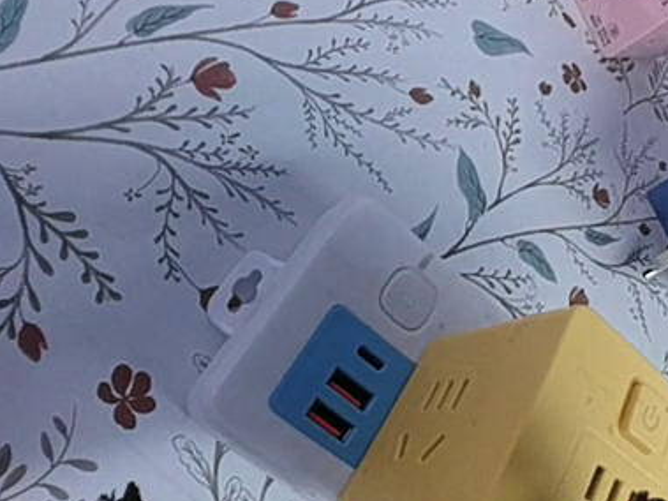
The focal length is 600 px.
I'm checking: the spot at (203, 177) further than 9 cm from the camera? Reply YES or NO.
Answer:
YES
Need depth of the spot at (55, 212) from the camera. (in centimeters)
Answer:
16.4 cm
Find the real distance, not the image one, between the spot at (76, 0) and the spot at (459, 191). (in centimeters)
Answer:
15.4 cm
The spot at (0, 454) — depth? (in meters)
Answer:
0.142 m
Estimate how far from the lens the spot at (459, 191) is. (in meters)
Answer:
0.220 m
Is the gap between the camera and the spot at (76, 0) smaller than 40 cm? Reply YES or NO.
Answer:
YES
